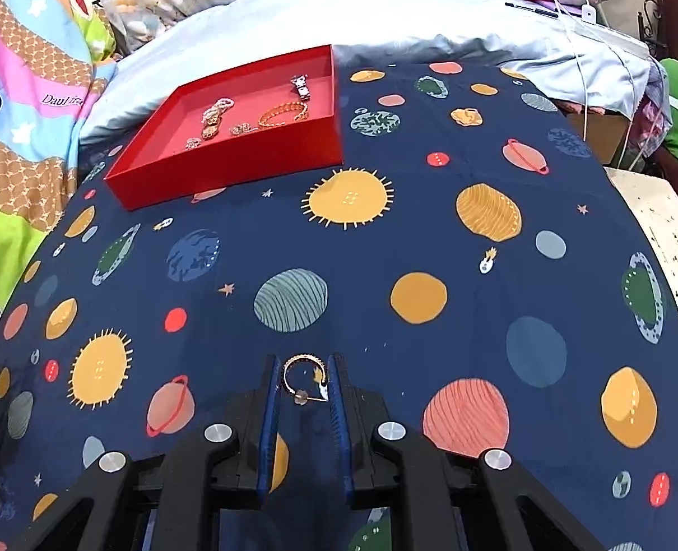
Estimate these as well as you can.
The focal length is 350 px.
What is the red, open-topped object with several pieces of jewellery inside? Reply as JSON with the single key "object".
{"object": "box"}
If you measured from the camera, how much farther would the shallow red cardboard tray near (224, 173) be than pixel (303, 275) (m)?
0.062 m
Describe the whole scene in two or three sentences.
A black two-fingered gripper reaches over a dark blue cloth printed with planets, suns and stars, with a small ring-shaped piece of jewellery at its fingertips. Further back, an open red box holds several pieces of jewellery. Light blue fabric and a colourful patterned cloth lie behind and to the left.
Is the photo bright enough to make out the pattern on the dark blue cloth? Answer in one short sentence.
Yes, the scene is well lit and the pattern is clear.
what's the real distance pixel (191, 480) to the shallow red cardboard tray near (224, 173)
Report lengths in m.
0.279 m
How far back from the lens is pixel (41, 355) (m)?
0.226 m
